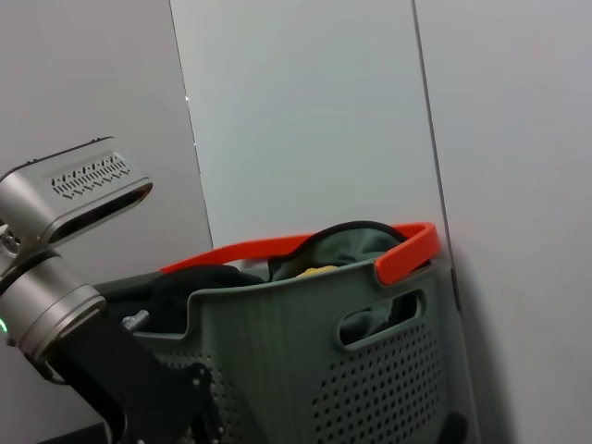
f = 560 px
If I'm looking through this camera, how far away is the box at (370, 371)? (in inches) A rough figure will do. About 18 in.
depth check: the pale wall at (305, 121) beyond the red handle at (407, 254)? Yes.
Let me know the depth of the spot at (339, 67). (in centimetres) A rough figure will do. About 63 cm.
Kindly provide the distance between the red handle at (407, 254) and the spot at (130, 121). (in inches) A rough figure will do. About 18 in.
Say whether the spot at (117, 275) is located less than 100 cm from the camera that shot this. Yes.
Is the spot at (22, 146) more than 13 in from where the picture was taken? Yes.
